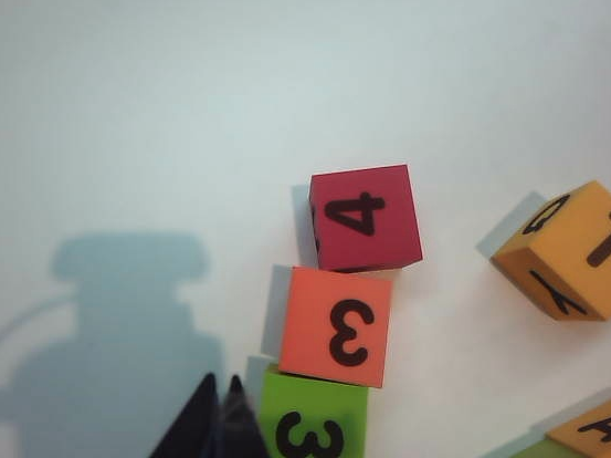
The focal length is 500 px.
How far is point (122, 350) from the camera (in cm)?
29.7
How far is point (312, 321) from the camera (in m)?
0.246
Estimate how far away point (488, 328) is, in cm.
28.8
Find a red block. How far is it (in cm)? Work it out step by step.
Pixel: (365, 225)
Edge pixels: (314, 226), (415, 214)
Size in pixels = √((415 − 314)² + (226 − 214)²) = 102 px
Real size ≈ 5.2 cm
Depth = focal length × real size / size in pixels = 500 × 5.2 / 102 = 25.5 cm
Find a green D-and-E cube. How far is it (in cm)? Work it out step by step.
Pixel: (308, 414)
Edge pixels: (260, 410), (366, 416)
Size in pixels = √((366 − 260)² + (416 − 410)²) = 106 px
Real size ≈ 4.9 cm
Depth = focal length × real size / size in pixels = 500 × 4.9 / 106 = 23.1 cm
